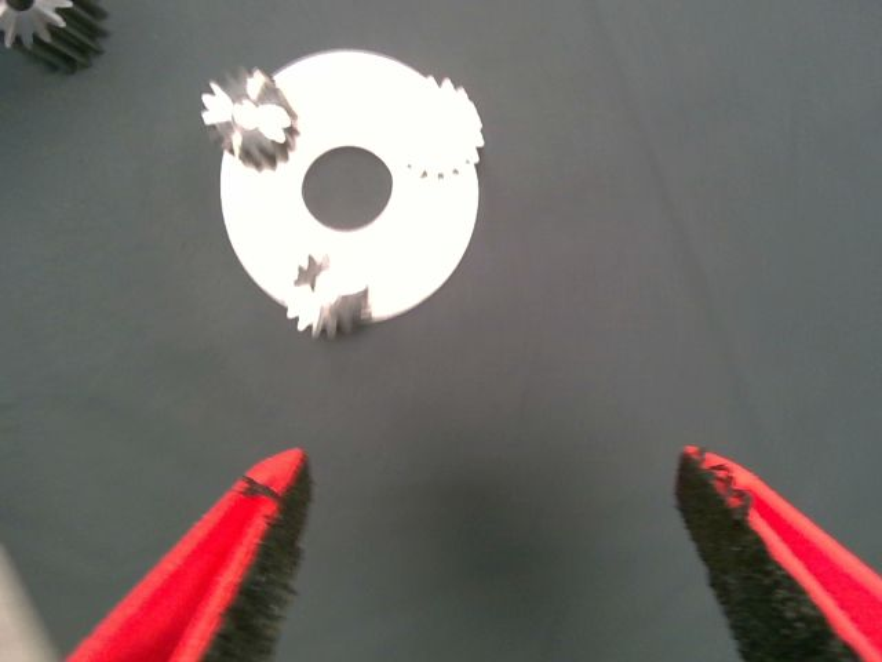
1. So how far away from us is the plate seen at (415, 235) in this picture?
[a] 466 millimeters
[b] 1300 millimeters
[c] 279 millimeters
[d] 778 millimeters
[c] 279 millimeters
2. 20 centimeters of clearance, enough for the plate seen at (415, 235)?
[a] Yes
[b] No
[a] Yes
